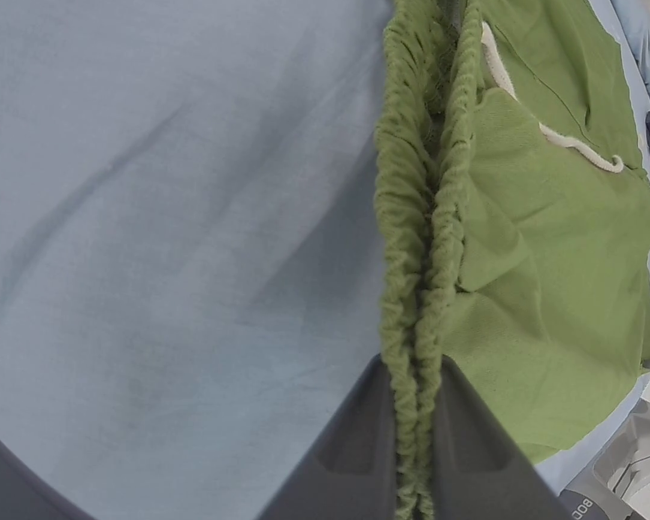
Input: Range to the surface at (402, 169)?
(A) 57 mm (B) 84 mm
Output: (B) 84 mm
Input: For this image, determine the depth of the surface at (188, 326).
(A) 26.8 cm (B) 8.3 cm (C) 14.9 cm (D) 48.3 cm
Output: (B) 8.3 cm
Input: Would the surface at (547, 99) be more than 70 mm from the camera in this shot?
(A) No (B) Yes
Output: (B) Yes
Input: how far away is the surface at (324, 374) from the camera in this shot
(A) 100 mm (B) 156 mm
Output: (A) 100 mm
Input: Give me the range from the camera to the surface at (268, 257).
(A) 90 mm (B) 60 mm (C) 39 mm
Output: (A) 90 mm
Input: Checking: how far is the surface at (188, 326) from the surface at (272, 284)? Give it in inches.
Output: 1.0 in.
